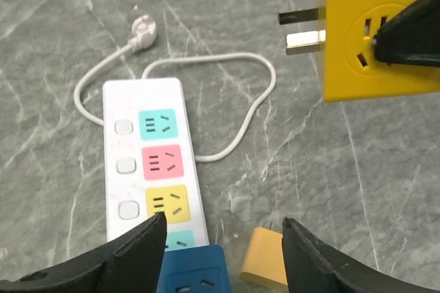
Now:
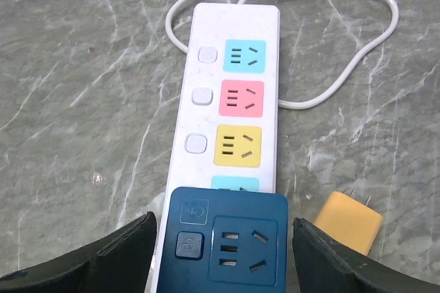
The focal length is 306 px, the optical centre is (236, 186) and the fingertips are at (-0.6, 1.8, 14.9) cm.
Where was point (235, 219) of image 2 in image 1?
[184, 274]
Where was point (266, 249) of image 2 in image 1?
[214, 292]
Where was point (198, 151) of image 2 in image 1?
[132, 217]
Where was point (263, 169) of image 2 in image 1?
[194, 220]
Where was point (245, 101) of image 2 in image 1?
[166, 164]
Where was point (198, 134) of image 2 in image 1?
[129, 200]
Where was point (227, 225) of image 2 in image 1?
[178, 281]
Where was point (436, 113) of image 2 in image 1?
[319, 147]
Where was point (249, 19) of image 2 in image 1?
[156, 91]
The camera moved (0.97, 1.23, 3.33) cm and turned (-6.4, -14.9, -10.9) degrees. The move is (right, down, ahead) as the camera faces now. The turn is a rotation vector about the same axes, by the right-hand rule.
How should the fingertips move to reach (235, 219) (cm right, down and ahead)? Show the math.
Match in image 1: (184, 274)
Lens distortion: small
Without the rotation = (184, 274) rotated by (6.4, 14.9, 10.9) degrees = (252, 233)
Parallax in x = 252 - 235 = 17 px
Pixels from centre = 252 - 236 = 16 px
Depth = (focal length * move right - pixels from centre * move ahead) / parallax = (306 * 0.97 - 16 * 3.33) / 17 = (296.82 - 53.28) / 17 = 243.54 / 17 = 14.3 cm
Right of the camera = (x - centre x) * depth / focal length = (235 - 236) * 14.3 / 306 = 0.0 cm
Down from the camera = (y - centre y) * depth / focal length = (219 - 186) * 14.3 / 306 = 1.5 cm
Offset = (right, down, depth) - fingertips = (0.0, 1.5, 14.3) - (-0.6, 1.8, 14.9) = (0.6, -0.3, -0.6) cm
Is that point where the fingertips would close? yes
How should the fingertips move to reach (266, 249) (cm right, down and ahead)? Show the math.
Match in image 1: (214, 292)
Lens distortion: small
Without the rotation = (214, 292) rotated by (6.4, 14.9, 10.9) degrees = (277, 257)
Parallax in x = 277 - 266 = 11 px
Pixels from centre = 277 - 236 = 41 px
Depth = (focal length * move right - pixels from centre * move ahead) / parallax = (306 * 0.97 - 41 * 3.33) / 11 = (296.82 - 136.53) / 11 = 160.29 / 11 = 14.6 cm
Right of the camera = (x - centre x) * depth / focal length = (266 - 236) * 14.6 / 306 = 1.4 cm
Down from the camera = (y - centre y) * depth / focal length = (249 - 186) * 14.6 / 306 = 3.0 cm
Offset = (right, down, depth) - fingertips = (1.4, 3.0, 14.6) - (-0.6, 1.8, 14.9) = (2.0, 1.2, -0.3) cm
Is that point where the fingertips would close? maybe
